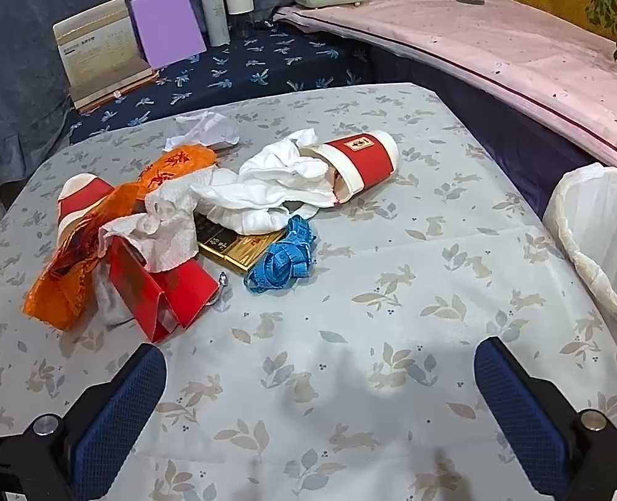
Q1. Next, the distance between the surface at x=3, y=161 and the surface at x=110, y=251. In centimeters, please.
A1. They're about 81.4 cm apart.

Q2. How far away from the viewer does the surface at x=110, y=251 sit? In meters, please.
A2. Maybe 0.290 m.

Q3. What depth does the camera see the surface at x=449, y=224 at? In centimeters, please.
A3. Looks like 31.8 cm.

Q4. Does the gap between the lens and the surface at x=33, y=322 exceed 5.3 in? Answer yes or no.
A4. yes

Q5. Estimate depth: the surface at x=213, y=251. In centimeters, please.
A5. About 31.4 cm.

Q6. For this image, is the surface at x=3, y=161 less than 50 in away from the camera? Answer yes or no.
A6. yes

